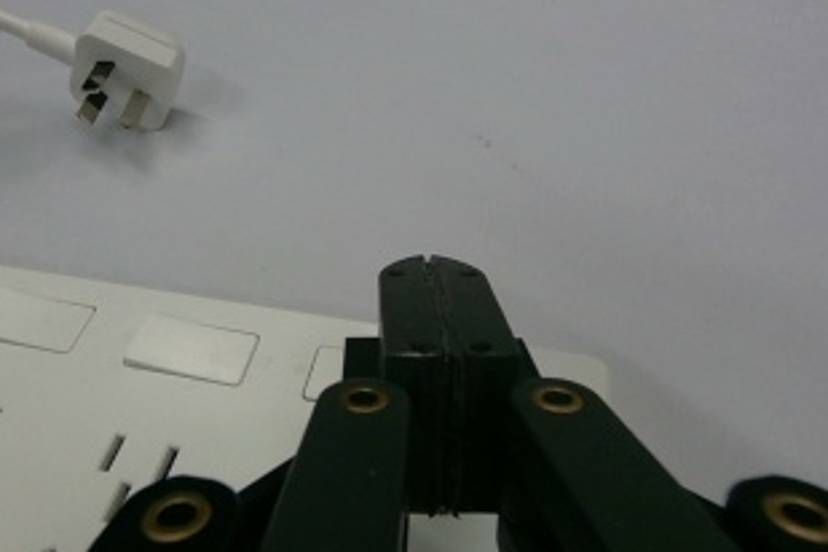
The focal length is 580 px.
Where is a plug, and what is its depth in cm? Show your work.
Pixel: (127, 68)
Edges: (73, 62), (179, 79)
Apparent size = √((179 − 73)² + (79 − 62)²) = 107 px
Real size ≈ 3.7 cm
Depth = focal length × real size / apparent size = 580 × 3.7 / 107 = 20.1 cm
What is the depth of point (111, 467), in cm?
11.8
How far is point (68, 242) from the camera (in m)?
0.195
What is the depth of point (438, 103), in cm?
22.8
